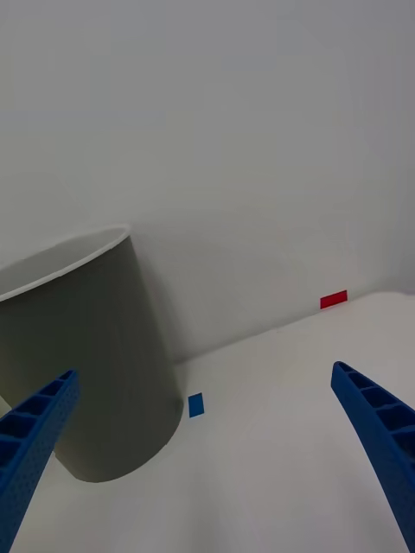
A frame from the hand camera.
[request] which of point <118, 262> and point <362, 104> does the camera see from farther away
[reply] point <362, 104>
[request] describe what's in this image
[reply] A gray round bin with a light rim sits on a white surface against a white wall, with a blue and a red tape-like mark nearby and two blue gripper fingers at the edges.
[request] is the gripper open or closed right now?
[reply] Open
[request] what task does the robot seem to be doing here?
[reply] Unclear, possibly approaching a bin
